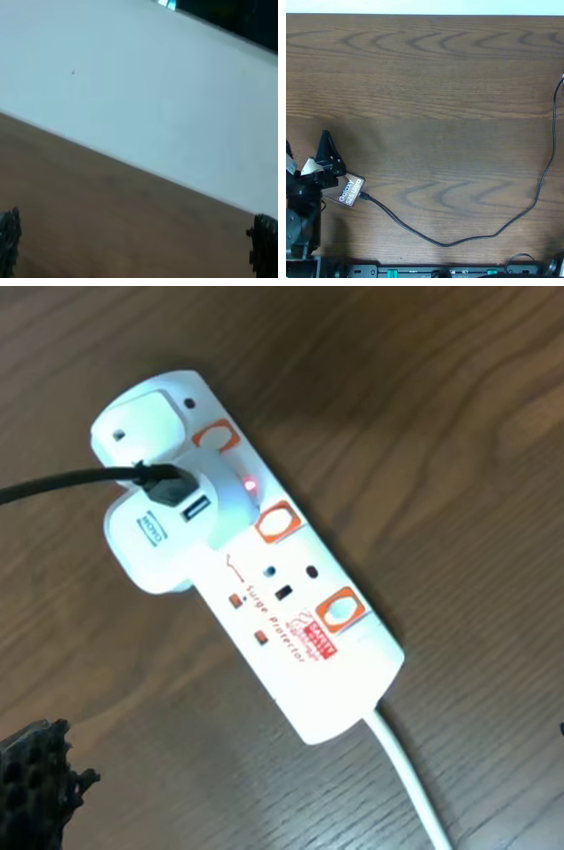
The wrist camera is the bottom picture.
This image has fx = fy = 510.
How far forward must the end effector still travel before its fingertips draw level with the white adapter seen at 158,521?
Estimated 0.144 metres.

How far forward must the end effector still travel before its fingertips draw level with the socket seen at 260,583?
Estimated 0.157 metres.

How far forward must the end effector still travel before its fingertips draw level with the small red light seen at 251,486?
Estimated 0.177 metres.

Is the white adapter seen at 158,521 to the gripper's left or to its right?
Left for the white adapter seen at 158,521.

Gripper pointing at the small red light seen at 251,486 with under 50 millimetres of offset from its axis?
yep

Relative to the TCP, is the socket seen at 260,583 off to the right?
nope

